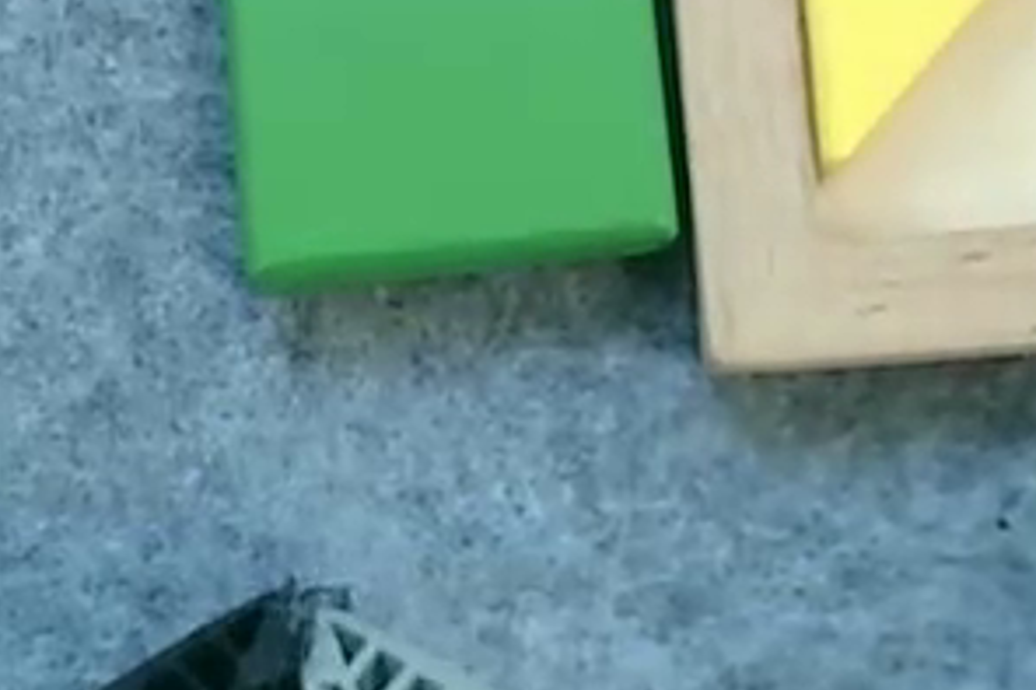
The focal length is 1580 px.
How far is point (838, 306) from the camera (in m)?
0.119
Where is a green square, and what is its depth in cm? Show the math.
Pixel: (449, 50)
Edge pixels: (229, 80), (657, 31)
Span in the image = √((657 - 229)² + (80 - 31)²) = 431 px
Physical span ≈ 3.4 cm
Distance from the camera = focal length × physical span / span in the image = 1580 × 3.4 / 431 = 12.5 cm
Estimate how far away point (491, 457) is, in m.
0.130
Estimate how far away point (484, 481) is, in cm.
13.0
